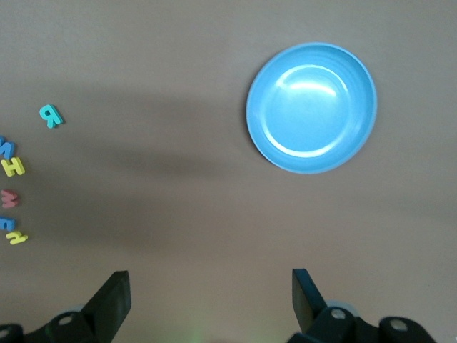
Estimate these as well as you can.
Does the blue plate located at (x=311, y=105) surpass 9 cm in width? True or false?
True.
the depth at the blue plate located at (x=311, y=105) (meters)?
0.440 m.
